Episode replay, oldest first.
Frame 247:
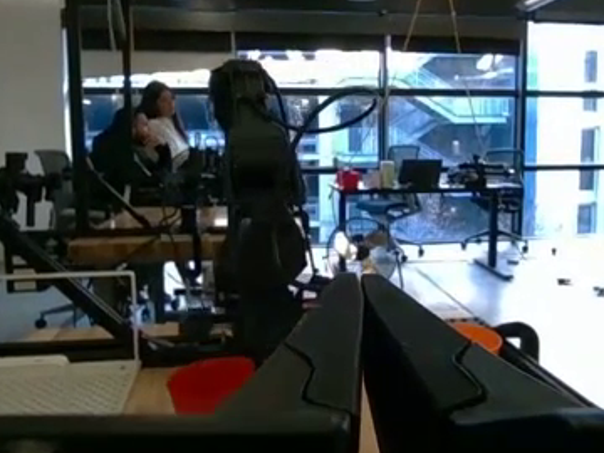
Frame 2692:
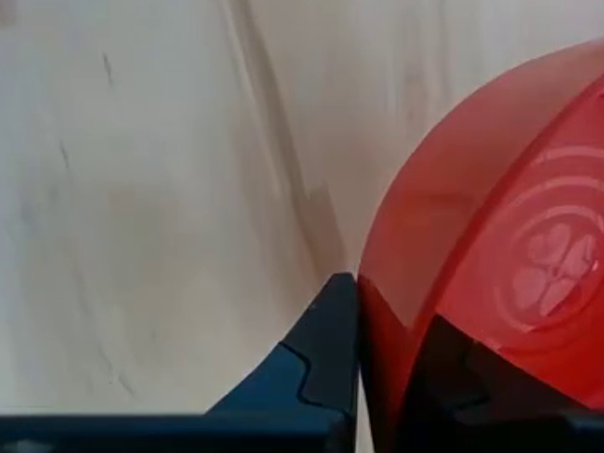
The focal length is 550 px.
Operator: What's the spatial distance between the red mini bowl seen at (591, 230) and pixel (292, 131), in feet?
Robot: 0.3 ft.
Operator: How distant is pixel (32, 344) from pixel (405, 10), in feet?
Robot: 0.5 ft.
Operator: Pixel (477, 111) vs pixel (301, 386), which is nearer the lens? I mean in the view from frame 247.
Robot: Pixel (301, 386).
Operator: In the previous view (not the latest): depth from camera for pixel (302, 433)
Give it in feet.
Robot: 0.1 ft.
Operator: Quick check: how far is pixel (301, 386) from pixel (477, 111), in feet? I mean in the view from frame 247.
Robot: 17.5 ft.
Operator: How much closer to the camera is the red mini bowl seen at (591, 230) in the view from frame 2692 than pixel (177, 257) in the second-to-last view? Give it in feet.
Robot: 5.5 ft.
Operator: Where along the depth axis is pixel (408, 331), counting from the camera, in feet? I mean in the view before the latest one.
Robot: 0.3 ft.
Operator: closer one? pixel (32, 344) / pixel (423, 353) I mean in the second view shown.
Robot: Pixel (423, 353).
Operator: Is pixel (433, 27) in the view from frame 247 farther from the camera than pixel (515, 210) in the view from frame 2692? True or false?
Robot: True.
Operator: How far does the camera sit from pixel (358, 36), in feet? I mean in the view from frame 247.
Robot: 16.2 ft.
